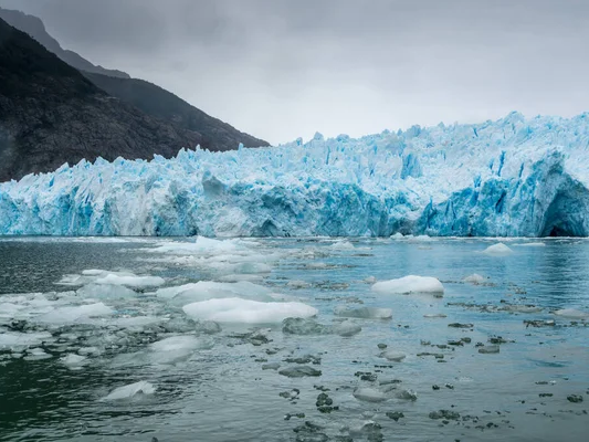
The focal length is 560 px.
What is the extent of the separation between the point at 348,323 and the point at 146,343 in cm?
299

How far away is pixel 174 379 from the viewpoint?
613 centimetres

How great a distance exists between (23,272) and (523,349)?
1527 centimetres

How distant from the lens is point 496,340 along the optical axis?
304 inches

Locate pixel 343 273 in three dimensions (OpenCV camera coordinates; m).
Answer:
(1.47, 1.59, 17.00)

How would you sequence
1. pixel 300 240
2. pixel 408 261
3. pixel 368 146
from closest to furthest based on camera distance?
1. pixel 408 261
2. pixel 300 240
3. pixel 368 146

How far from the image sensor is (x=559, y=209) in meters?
40.3

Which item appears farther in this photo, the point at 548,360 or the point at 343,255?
the point at 343,255

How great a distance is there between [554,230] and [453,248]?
2018cm

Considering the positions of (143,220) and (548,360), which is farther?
(143,220)

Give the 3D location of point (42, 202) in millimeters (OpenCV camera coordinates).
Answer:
(-20371, -1475, 45734)

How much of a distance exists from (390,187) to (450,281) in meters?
27.9

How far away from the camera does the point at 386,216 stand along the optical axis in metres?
42.8

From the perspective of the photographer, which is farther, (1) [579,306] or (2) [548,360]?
(1) [579,306]

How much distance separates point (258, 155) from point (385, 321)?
125 ft

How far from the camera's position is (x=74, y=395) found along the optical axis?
5.58m

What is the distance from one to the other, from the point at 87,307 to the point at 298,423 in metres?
6.22

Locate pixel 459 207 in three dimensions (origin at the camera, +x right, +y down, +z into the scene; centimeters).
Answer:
(1202, -101, 4088)

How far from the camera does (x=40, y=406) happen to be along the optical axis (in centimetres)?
528

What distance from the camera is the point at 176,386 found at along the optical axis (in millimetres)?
5895

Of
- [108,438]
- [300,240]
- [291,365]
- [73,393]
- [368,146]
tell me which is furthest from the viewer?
[368,146]

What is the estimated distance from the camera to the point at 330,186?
40594 millimetres

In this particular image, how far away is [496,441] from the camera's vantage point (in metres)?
4.38
